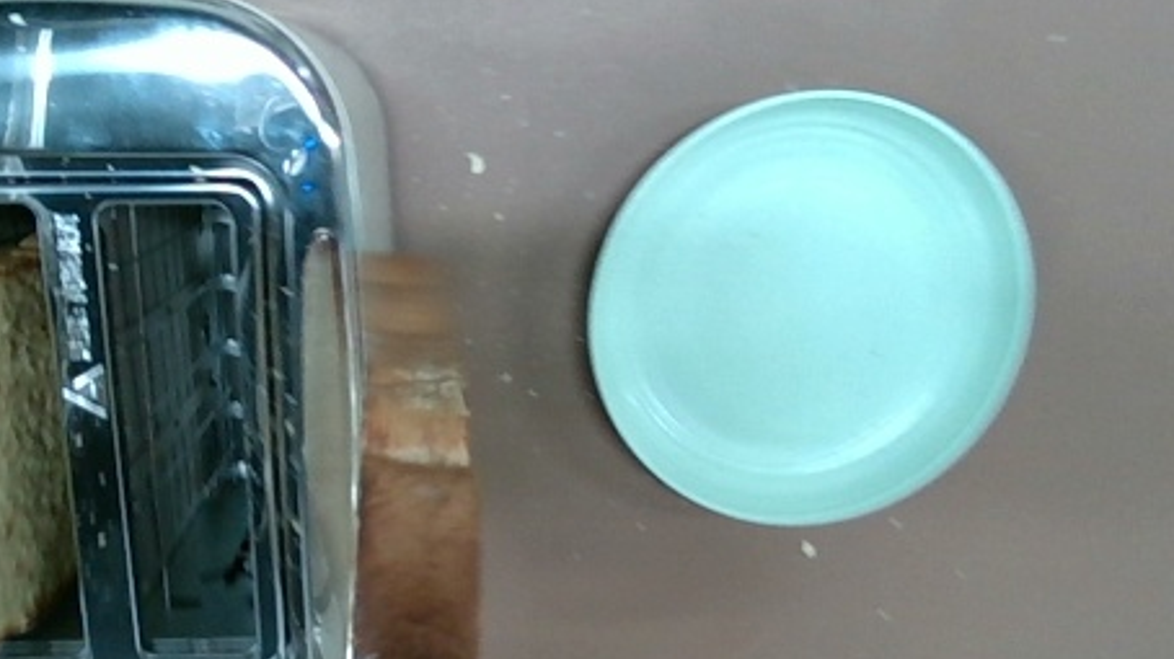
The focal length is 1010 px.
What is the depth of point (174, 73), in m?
0.255
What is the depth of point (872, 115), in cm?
42.9
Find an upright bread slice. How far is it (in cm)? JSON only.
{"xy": [415, 484], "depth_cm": 14.0}
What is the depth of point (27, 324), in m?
0.295
